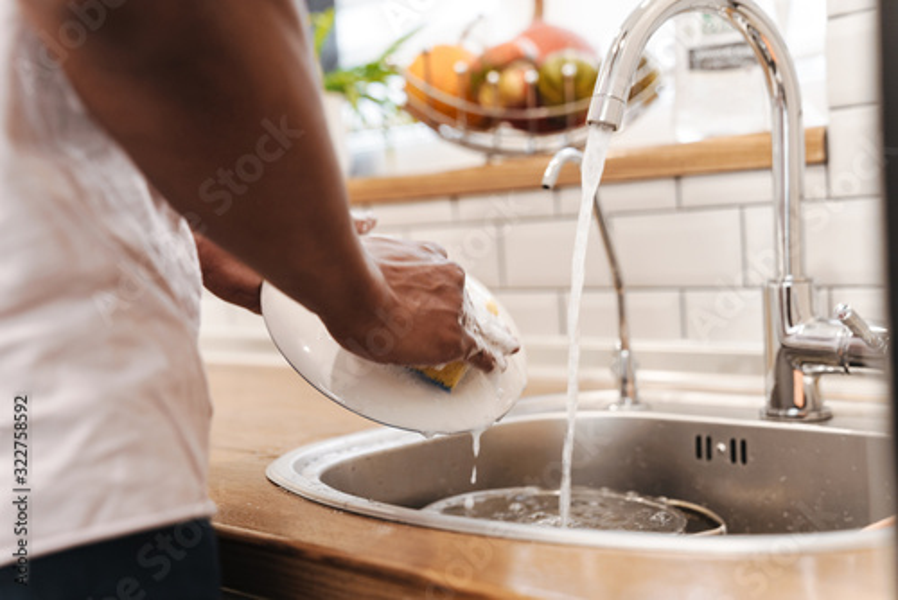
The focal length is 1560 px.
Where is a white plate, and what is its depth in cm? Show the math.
Position in the image: (390, 379)
Edges: (272, 338), (509, 408)
Span in pixels = √((509 - 272)² + (408 - 338)²) = 247 px
Real span ≈ 20.7 cm
Distance = focal length · real span / span in pixels = 1560 · 20.7 / 247 = 130.7 cm
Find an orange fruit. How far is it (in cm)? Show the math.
Position in the image: (440, 79)
Edges: (435, 45), (453, 123)
Span in pixels = √((453 - 435)² + (123 - 45)²) = 80 px
Real span ≈ 9.4 cm
Distance = focal length · real span / span in pixels = 1560 · 9.4 / 80 = 183.3 cm
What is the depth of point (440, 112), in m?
1.854
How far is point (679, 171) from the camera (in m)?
1.671
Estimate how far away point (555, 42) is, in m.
1.807
